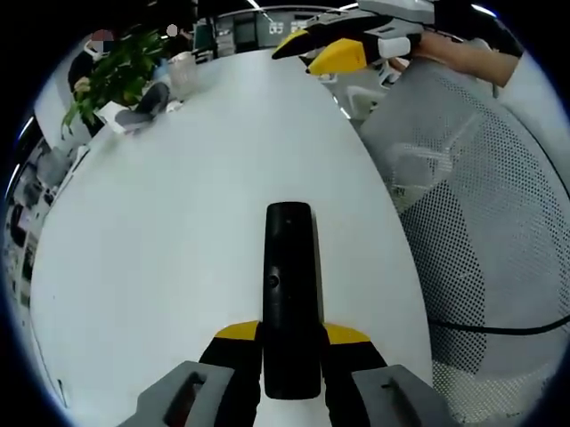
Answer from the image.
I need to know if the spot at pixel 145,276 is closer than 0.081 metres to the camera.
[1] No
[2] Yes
[1]
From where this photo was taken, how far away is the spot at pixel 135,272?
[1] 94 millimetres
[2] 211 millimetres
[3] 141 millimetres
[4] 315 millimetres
[3]
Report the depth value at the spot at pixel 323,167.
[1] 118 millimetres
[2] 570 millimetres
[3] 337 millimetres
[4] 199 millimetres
[4]
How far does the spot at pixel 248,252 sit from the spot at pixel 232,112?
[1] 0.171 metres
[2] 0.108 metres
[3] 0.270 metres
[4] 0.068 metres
[3]
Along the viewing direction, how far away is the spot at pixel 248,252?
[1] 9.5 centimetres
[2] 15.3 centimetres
[2]
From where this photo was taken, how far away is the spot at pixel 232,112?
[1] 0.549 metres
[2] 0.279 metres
[2]
